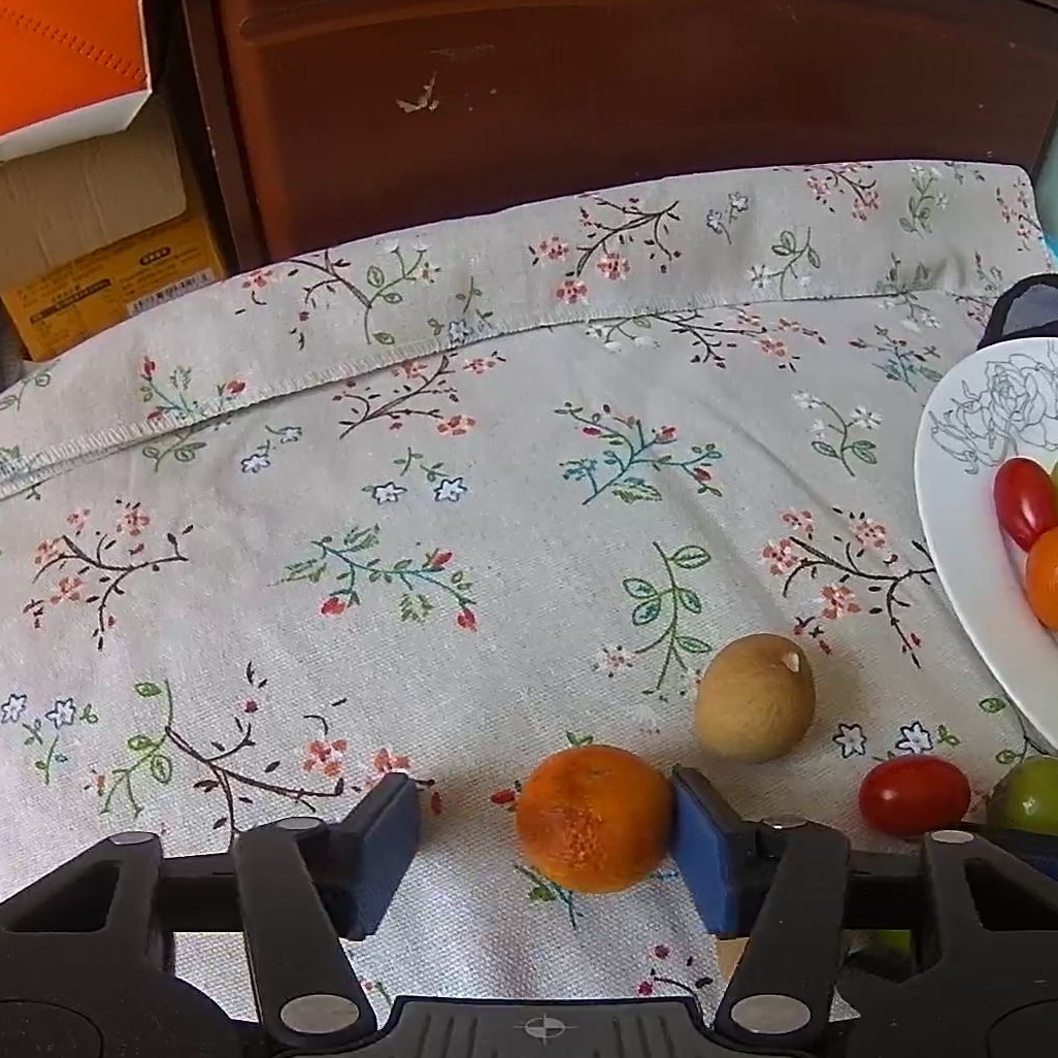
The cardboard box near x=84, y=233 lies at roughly 30.6 centimeters from the camera.
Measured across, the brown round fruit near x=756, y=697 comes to 2.6 centimeters.
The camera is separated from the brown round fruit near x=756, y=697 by 15.5 centimeters.
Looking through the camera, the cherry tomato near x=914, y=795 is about 15.2 centimeters away.
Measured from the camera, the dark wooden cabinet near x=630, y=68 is 23.9 centimeters away.
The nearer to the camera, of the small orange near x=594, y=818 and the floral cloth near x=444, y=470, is the small orange.
